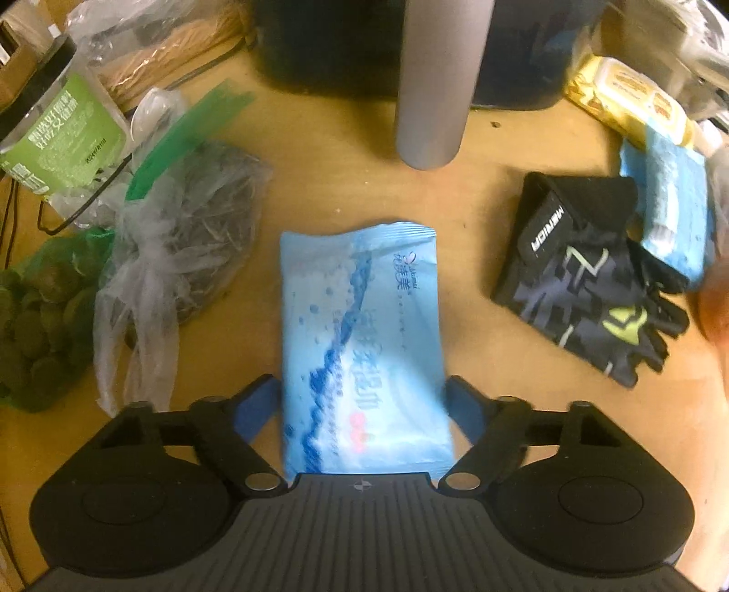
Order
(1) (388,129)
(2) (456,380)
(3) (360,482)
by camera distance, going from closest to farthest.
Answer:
(3) (360,482)
(2) (456,380)
(1) (388,129)

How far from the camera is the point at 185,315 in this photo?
6.11 inches

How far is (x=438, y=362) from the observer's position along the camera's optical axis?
0.15 m

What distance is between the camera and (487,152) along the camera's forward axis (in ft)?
0.61

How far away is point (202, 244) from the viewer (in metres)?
0.16

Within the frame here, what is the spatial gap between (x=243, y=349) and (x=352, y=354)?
53mm

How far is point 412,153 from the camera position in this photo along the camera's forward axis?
147 mm

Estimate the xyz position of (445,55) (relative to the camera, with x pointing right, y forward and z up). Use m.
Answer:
(0.031, 0.098, 0.091)

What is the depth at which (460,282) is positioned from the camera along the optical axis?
0.17m

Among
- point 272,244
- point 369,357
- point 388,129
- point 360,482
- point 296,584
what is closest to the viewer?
point 296,584

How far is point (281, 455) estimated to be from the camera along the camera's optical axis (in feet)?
0.46

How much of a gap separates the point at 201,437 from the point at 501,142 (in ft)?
0.73

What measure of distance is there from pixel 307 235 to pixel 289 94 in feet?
0.39

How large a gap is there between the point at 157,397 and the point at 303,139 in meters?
0.17

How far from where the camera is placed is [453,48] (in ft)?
0.31

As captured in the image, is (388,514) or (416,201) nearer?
(388,514)

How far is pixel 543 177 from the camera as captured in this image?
0.522 ft

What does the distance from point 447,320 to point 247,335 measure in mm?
96

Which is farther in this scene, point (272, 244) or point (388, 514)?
point (272, 244)

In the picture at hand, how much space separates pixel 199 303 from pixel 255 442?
7.4 cm

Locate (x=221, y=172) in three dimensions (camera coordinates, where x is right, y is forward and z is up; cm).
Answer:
(-7.9, 17.0, 7.3)

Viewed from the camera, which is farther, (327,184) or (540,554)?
(327,184)

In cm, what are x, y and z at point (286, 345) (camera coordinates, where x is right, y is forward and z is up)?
(-3.4, 14.9, -2.0)
